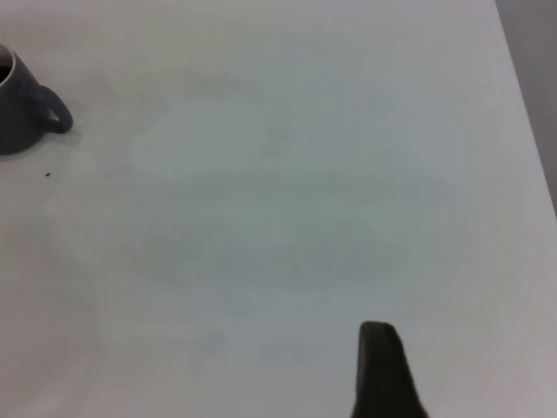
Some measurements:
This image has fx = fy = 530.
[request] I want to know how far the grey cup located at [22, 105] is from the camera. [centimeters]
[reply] 53.6cm
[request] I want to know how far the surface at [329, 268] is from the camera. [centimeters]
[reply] 51.6cm
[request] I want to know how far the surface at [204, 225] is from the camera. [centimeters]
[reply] 53.5cm
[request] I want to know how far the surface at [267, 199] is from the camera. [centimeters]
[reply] 55.2cm
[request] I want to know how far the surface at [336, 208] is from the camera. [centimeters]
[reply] 55.0cm
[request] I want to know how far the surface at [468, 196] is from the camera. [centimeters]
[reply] 56.3cm
